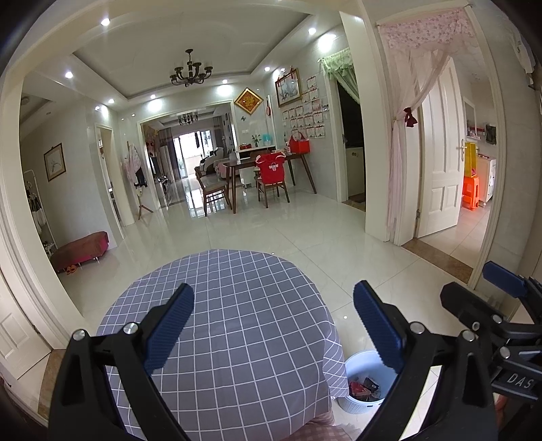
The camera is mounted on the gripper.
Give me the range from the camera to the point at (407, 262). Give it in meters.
1.49 m.
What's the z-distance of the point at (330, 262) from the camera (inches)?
The depth is 68 in.
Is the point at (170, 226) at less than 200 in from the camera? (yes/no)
Yes
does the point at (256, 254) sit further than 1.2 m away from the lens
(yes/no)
No
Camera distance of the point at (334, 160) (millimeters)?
Its depth is about 2847 mm.
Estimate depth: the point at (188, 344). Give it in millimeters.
Around 334 mm.
